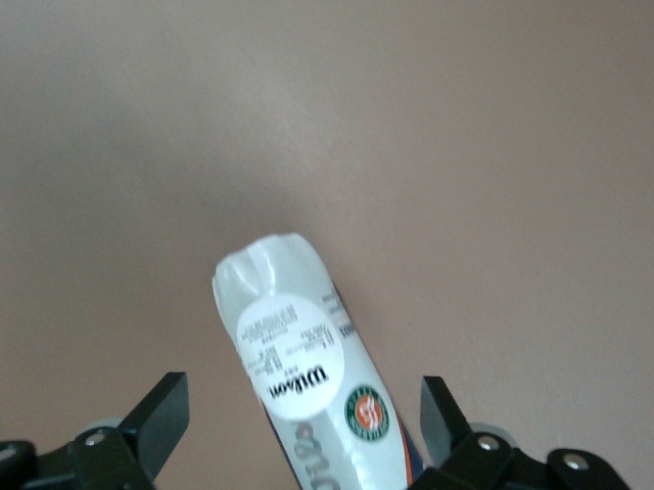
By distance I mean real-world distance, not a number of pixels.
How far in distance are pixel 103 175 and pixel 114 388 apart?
0.175m

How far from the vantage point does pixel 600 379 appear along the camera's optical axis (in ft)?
0.856

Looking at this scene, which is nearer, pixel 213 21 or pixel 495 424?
pixel 495 424

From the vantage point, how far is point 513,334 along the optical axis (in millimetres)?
272

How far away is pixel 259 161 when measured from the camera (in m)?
0.317

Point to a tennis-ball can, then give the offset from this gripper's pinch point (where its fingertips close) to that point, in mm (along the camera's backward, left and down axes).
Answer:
(291, 348), offset (-53, 11, -8)

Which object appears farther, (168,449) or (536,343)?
(536,343)

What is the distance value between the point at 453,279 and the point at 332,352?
11.3cm

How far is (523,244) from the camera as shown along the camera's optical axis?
0.281 m

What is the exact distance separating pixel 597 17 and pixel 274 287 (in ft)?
1.036

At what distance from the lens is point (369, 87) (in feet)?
1.032

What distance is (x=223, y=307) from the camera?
0.239m

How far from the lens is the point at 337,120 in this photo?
0.314 metres

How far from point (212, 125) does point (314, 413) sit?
24.1cm

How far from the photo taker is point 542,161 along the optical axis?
0.945 feet

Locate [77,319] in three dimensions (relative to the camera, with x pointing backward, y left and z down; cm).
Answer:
(-31.6, 20.4, 5.6)

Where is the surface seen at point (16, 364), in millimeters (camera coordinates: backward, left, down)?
(-317, 253, 93)
